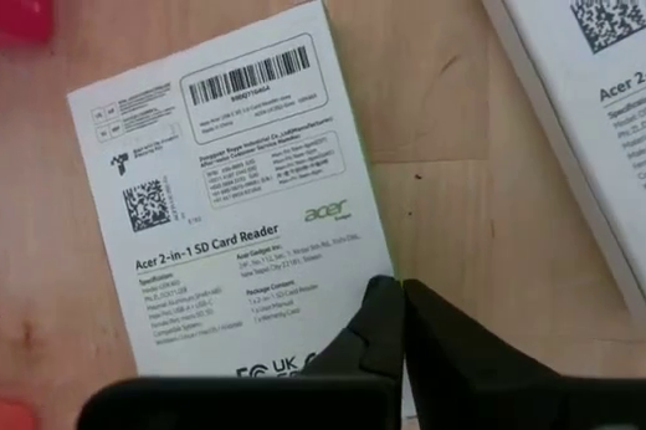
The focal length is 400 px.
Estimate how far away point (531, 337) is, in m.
0.119
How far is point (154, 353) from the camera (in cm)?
12.2
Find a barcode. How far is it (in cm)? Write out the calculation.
Pixel: (288, 62)
Edges: (190, 96), (307, 56)
Apparent span = √((307 - 190)² + (96 - 56)²) = 124 px
Actual span ≈ 3.7 cm
Distance from the camera = focal length · actual span / apparent span = 400 · 3.7 / 124 = 11.9 cm
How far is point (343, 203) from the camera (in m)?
0.112
